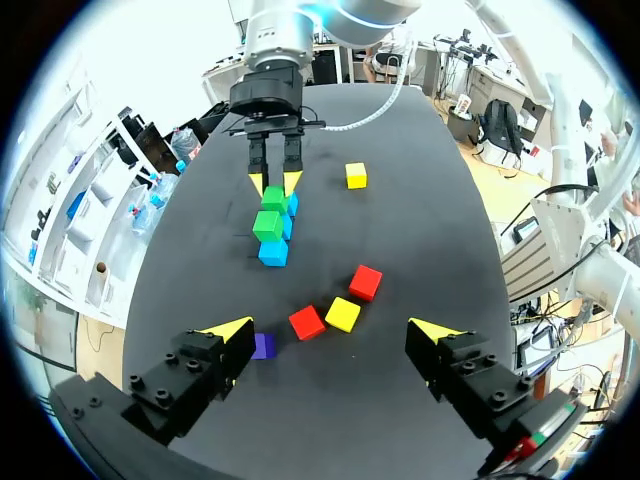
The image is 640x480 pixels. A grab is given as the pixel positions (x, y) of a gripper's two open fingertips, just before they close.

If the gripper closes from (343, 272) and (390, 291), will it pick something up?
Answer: Yes

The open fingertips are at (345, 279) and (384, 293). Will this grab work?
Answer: Yes

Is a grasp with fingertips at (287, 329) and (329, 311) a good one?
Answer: No

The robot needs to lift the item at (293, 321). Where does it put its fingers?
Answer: [[311, 357], [313, 292]]

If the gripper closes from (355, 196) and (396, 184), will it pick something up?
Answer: No

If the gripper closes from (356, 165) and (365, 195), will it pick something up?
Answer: Yes

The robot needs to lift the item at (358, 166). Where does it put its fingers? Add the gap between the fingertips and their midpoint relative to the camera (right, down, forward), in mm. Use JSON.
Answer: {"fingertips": [[340, 180], [370, 178]], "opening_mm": 51, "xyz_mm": [44, -109, 341]}

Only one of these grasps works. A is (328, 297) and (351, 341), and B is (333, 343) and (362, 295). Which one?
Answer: A

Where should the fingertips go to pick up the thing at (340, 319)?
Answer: [[329, 295], [356, 340]]

